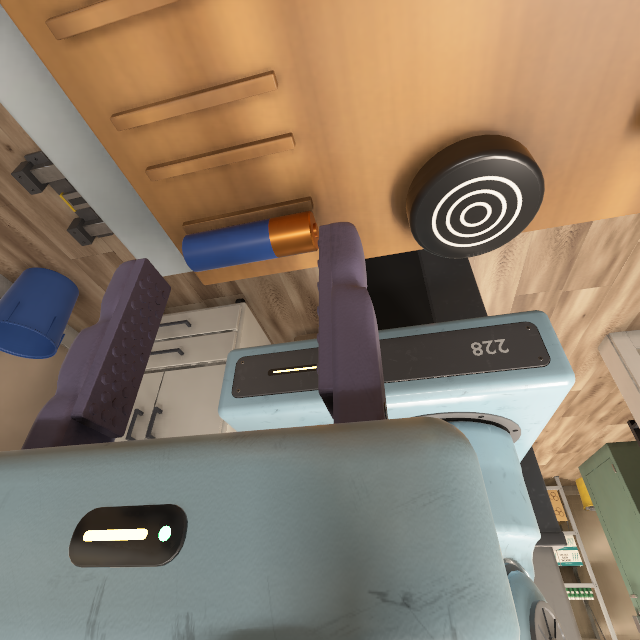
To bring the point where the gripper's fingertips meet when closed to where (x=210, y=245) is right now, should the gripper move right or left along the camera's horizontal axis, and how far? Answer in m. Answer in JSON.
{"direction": "left", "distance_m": 0.040}

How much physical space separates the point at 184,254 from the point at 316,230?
0.049 meters

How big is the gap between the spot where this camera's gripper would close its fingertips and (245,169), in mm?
37

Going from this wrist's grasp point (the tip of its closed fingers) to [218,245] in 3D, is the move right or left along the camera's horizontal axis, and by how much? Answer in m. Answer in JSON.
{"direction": "left", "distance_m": 0.037}

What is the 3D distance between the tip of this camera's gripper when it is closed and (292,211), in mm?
24

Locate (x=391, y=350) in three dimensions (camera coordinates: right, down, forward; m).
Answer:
(0.068, 0.029, 0.351)

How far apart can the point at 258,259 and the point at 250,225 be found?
1.2 centimetres

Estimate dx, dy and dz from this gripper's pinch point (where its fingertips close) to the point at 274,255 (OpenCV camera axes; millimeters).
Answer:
(-17, 0, 17)

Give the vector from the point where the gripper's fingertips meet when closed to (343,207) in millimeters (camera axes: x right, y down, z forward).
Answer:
(8, -17, 17)

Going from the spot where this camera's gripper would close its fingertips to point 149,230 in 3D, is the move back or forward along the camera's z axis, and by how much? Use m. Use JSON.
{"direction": "forward", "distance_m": 0.039}

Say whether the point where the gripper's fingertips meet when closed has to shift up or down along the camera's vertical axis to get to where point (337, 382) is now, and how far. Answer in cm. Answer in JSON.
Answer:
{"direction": "down", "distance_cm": 3.7}

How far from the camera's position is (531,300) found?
1.527 m

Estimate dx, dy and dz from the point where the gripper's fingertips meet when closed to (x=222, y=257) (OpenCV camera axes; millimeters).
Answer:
(-36, 1, 18)

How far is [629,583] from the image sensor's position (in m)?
2.884

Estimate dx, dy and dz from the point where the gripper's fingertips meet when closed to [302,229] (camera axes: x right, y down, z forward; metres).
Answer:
(-0.007, -0.008, 0.010)

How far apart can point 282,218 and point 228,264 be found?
27 mm

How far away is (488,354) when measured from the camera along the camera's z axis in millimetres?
326

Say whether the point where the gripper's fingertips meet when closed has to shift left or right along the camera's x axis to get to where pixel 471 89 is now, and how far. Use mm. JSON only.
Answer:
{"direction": "right", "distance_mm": 41}

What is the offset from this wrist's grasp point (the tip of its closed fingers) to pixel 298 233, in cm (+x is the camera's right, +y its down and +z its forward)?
(-0.8, -0.6, 1.1)

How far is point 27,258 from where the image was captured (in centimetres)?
134.6
